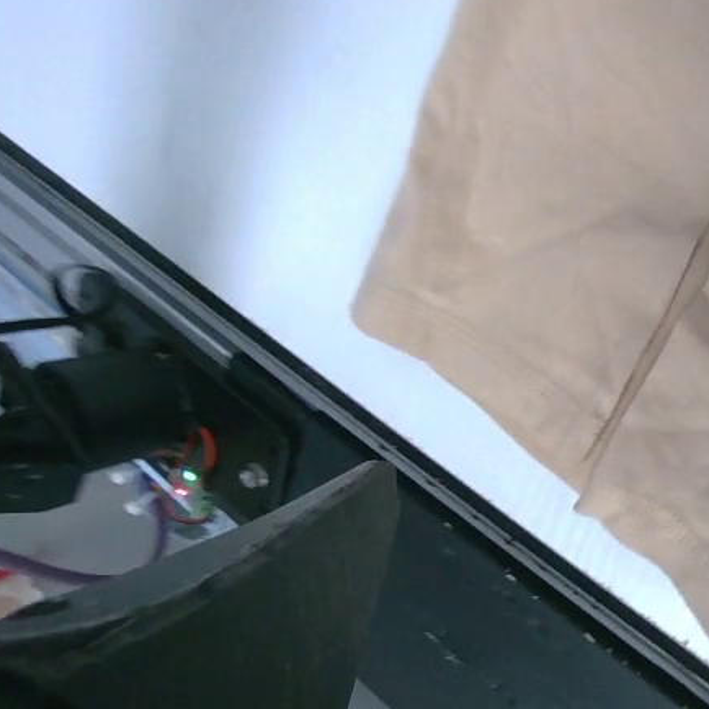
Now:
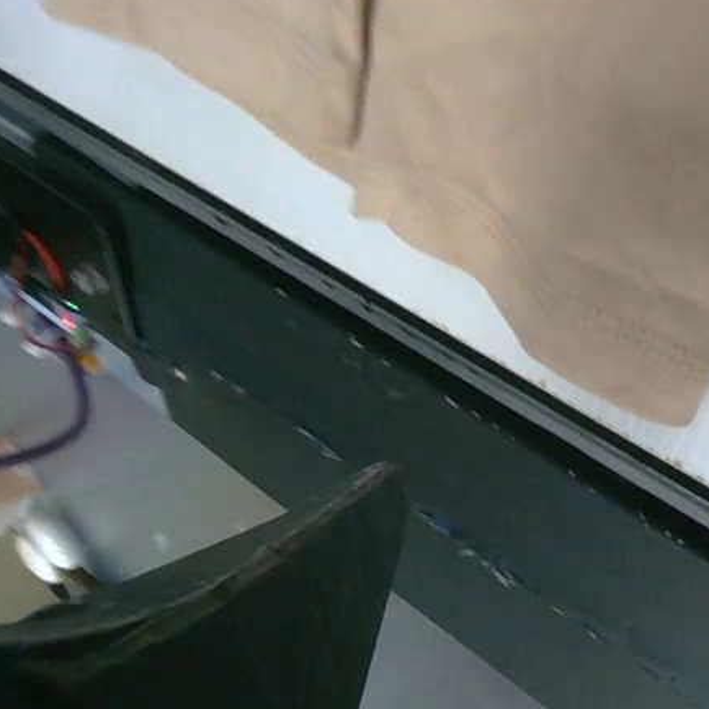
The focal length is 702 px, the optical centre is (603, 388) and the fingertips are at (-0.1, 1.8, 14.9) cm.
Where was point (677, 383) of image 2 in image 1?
out of view
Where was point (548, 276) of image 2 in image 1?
out of view
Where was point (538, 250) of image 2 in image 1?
out of view
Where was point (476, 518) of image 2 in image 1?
out of view
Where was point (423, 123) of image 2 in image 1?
[651, 469]
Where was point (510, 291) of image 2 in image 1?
[699, 591]
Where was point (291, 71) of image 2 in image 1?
[548, 407]
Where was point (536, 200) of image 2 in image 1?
out of view
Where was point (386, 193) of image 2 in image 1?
[610, 505]
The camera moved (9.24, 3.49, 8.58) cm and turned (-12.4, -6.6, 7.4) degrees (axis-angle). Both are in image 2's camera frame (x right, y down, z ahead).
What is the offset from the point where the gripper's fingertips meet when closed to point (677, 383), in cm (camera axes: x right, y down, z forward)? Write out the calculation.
Match in image 1: out of view, so can't triangulate
Estimated depth ≈ 17.1 cm
Right of the camera = (x − centre x) × depth ÷ focal length = (677 − 603) × 17.1 ÷ 702 = 1.8 cm
Down from the camera = (y − centre y) × depth ÷ focal length = (383 − 388) × 17.1 ÷ 702 = -0.1 cm
From the fingertips = (right, down, depth) − fingertips = (1.8, -0.1, 17.1) − (-0.1, 1.8, 14.9) = (1.9, -1.9, 2.2) cm
Would the fingertips close on that exact spot? no
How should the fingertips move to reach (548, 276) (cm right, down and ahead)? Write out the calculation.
Match in image 1: out of view, so can't triangulate
Estimated depth ≈ 17.4 cm
Right of the camera = (x − centre x) × depth ÷ focal length = (548 − 603) × 17.4 ÷ 702 = -1.4 cm
Down from the camera = (y − centre y) × depth ÷ focal length = (276 − 388) × 17.4 ÷ 702 = -2.8 cm
From the fingertips = (right, down, depth) − fingertips = (-1.4, -2.8, 17.4) − (-0.1, 1.8, 14.9) = (-1.3, -4.6, 2.5) cm
Would the fingertips close on that exact spot? no
